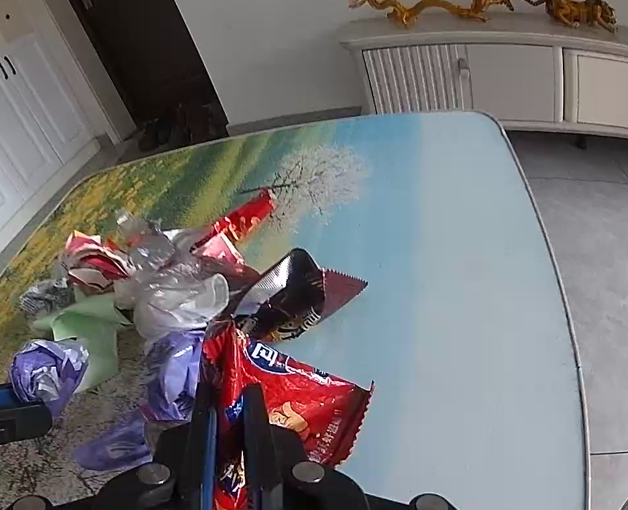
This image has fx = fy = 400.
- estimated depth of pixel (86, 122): 2.10 metres
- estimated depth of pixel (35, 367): 0.14 metres
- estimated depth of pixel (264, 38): 1.28 metres
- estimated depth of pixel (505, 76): 0.93 metres
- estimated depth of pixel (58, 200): 1.82 metres
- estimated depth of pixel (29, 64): 1.65 metres
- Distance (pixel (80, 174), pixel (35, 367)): 2.26 metres
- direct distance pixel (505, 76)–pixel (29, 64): 2.26 metres
